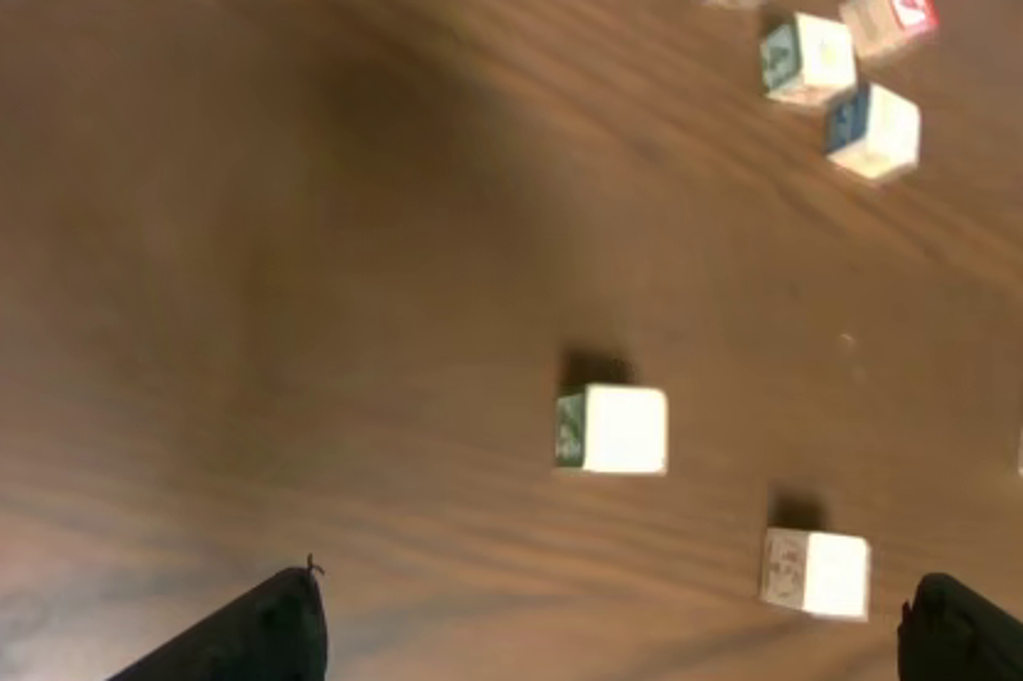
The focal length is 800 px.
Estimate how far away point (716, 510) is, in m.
0.333
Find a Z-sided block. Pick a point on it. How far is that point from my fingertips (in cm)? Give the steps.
Where the fingertips would meet: at (608, 614), depth ≈ 9.5 cm
Z-sided block: at (613, 414), depth ≈ 28.2 cm
Ahead = object depth - fingertip depth = 28.2 - 9.5 = 18.7 cm
Right of the fingertips ≈ 0.0 cm
Down from the fingertips ≈ -0.5 cm
Straight-line distance = √(ahead² + right² + down²) = √(18.7² + 0.0² + (-0.5)²) = 18.7 cm
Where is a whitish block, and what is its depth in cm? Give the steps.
Pixel: (815, 561)
Edge pixels: (762, 568), (870, 579)
Size in the image = √((870 - 762)² + (579 - 568)²) = 109 px
Real size ≈ 4.3 cm
Distance from the camera = focal length · real size / size in the image = 800 · 4.3 / 109 = 31.6 cm
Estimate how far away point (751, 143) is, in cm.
37.2
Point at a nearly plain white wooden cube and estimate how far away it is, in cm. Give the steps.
Pixel: (874, 119)
Edge pixels: (874, 84), (874, 180)
Size in the image = 180 - 84 = 96 px
Real size ≈ 4.6 cm
Distance from the camera = focal length · real size / size in the image = 800 · 4.6 / 96 = 38.3 cm
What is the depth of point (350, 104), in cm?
29.0
